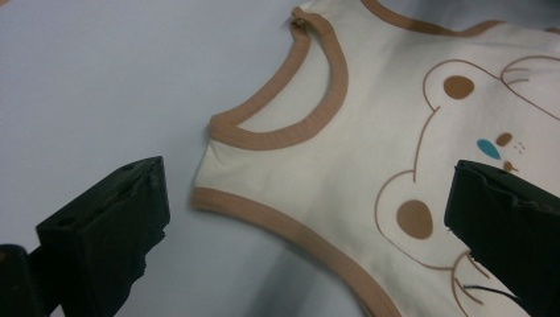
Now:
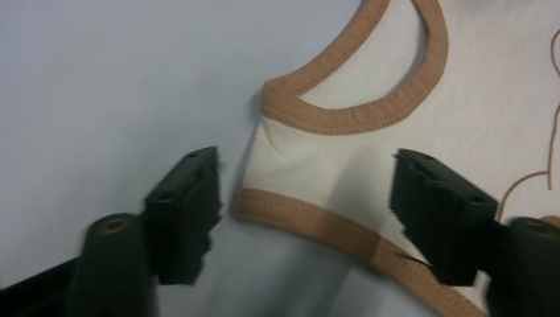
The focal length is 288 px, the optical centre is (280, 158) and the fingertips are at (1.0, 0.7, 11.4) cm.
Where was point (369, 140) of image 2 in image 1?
[286, 153]
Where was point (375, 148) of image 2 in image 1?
[291, 158]
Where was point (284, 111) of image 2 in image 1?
[225, 135]
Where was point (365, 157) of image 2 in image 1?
[283, 165]
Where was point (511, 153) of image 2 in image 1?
[389, 158]
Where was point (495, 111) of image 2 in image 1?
[380, 129]
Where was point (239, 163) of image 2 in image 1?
[193, 170]
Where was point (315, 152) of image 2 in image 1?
[248, 162]
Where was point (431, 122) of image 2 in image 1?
[331, 138]
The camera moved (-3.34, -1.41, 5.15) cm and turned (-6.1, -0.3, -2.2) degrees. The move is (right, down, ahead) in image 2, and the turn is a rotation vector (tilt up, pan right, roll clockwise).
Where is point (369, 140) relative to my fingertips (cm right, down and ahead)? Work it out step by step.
Match in image 1: (286, 153)
Lens distortion: small
With the camera's turn undone = (286, 153) rotated by (6.1, 0.3, 2.2) degrees = (288, 122)
Disparity in x = 288 - 369 = -81 px
Pixels from centre = 288 - 280 = 8 px
Depth = (focal length × move right - pixels from centre × move ahead) / disparity = (288 × (-3.34) - 8 × 5.15) / (-81) = (-961.92 - 41.2) / (-81) = -1003.12 / (-81) = 12.4 cm
Right of the camera = (x - centre x) × depth / focal length = (369 - 280) × 12.4 / 288 = 3.8 cm
Down from the camera = (y - centre y) × depth / focal length = (140 - 158) × 12.4 / 288 = -0.8 cm
From the fingertips = (right, down, depth) - fingertips = (3.8, -0.8, 12.4) - (1.0, 0.7, 11.4) = (2.8, -1.5, 1.0) cm
If I closed now, would that point be between the fingertips? maybe
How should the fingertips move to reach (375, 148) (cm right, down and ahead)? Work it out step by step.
Match in image 1: (291, 158)
Lens distortion: small
With the camera's turn undone = (291, 158) rotated by (6.1, 0.3, 2.2) degrees = (293, 128)
Disparity in x = 293 - 375 = -82 px
Pixels from centre = 293 - 280 = 13 px
Depth = (focal length × move right - pixels from centre × move ahead) / disparity = (288 × (-3.34) - 13 × 5.15) / (-82) = (-961.92 - 66.95) / (-82) = -1028.87 / (-82) = 12.5 cm
Right of the camera = (x - centre x) × depth / focal length = (375 - 280) × 12.5 / 288 = 4.1 cm
Down from the camera = (y - centre y) × depth / focal length = (148 - 158) × 12.5 / 288 = -0.4 cm
From the fingertips = (right, down, depth) - fingertips = (4.1, -0.4, 12.5) - (1.0, 0.7, 11.4) = (3.1, -1.1, 1.1) cm
If I closed now, would that point be between the fingertips? no
